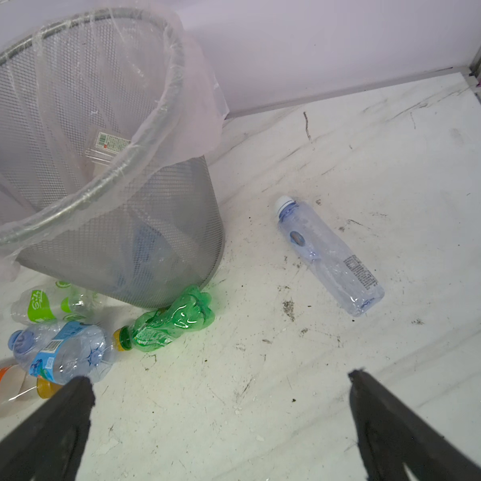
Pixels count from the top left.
<question>Turn this picture through a half turn: is the crushed all-green bottle @ (158,328) then on the right or left of it?</question>
<answer>right</answer>
<question>If the next step is backing off from the crushed all-green bottle @ (158,328), which way, right or left in the camera image, should the gripper head?</question>
<answer>right</answer>
